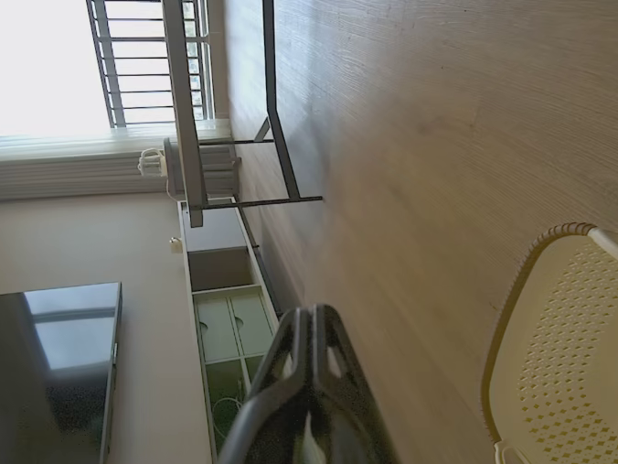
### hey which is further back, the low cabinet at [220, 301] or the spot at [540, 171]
low cabinet at [220, 301]

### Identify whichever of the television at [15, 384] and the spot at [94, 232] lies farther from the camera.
spot at [94, 232]

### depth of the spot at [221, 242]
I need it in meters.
2.35

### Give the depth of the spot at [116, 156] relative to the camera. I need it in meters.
3.51

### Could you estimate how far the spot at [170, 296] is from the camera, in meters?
2.57

